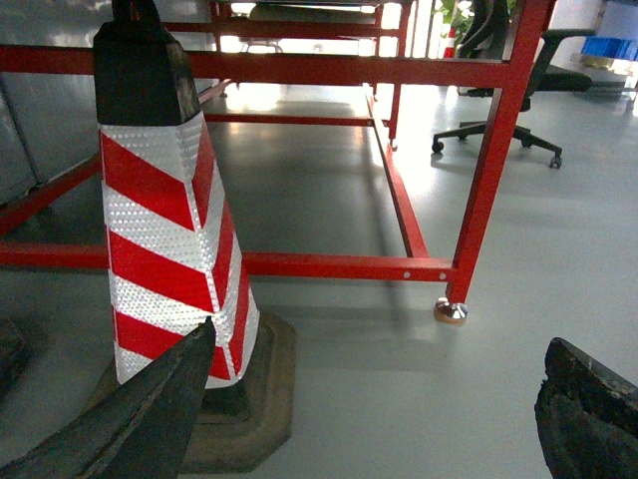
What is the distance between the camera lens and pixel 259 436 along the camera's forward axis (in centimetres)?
65.8

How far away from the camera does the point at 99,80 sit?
45.2 centimetres

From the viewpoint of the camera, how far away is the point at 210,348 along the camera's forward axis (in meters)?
0.10

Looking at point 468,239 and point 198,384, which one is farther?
point 468,239

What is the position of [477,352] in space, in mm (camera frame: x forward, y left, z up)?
(869, -326, -227)

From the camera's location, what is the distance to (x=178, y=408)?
7.4 cm

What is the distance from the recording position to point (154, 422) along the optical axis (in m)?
0.07

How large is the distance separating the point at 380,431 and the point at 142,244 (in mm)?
502

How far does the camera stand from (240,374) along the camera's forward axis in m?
0.66

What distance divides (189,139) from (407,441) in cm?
59.6

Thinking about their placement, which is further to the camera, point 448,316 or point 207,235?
point 448,316

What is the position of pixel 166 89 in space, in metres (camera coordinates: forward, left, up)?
(0.468, 0.187, 0.187)

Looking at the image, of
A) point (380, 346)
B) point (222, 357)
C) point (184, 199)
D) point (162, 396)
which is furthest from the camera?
point (380, 346)

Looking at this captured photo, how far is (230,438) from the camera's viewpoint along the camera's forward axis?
2.139ft

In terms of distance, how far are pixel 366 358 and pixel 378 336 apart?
72 millimetres

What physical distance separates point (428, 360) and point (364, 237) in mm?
511

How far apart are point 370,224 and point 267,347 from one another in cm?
66.3

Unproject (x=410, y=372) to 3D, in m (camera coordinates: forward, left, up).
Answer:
(0.822, -0.171, -0.255)

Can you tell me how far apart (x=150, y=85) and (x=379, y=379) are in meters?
0.65

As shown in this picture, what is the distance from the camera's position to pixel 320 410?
73.5cm

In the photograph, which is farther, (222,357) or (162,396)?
(222,357)

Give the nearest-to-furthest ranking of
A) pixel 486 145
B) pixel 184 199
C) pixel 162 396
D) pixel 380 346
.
1. pixel 162 396
2. pixel 184 199
3. pixel 486 145
4. pixel 380 346

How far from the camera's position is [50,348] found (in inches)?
32.82
